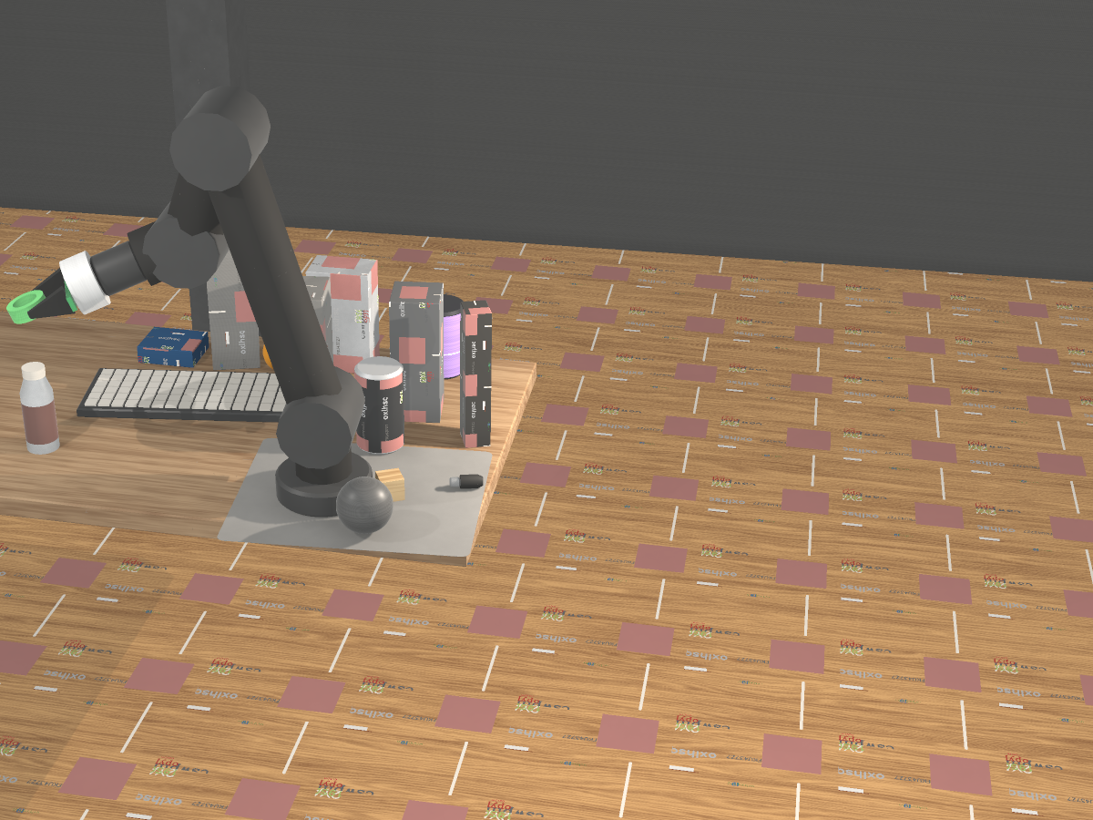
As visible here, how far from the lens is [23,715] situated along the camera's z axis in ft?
10.336

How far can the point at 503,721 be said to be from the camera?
317.2 cm

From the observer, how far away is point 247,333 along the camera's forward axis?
2.513m

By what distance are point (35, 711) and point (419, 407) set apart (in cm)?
123.1

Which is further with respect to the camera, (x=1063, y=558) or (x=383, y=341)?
(x=383, y=341)

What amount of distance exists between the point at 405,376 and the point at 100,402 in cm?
43.8

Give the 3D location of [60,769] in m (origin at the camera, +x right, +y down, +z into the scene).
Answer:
(-0.868, 0.642, 3.020)

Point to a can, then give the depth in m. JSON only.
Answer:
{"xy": [381, 405], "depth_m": 2.280}

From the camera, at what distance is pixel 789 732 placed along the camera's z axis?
3162mm

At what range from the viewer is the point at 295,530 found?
214.4cm

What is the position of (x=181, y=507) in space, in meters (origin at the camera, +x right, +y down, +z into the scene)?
(-0.472, 0.127, 2.186)

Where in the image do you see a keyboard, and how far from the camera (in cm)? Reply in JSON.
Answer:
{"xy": [183, 395], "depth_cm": 242.2}

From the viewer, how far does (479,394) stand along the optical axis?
7.570 feet

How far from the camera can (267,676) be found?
10.741 ft

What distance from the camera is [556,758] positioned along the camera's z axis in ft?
10.108

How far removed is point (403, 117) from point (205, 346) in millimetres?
2626

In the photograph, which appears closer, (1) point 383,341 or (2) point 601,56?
(1) point 383,341

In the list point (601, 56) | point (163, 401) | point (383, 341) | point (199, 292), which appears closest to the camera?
point (163, 401)

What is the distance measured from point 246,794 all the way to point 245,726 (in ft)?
0.617
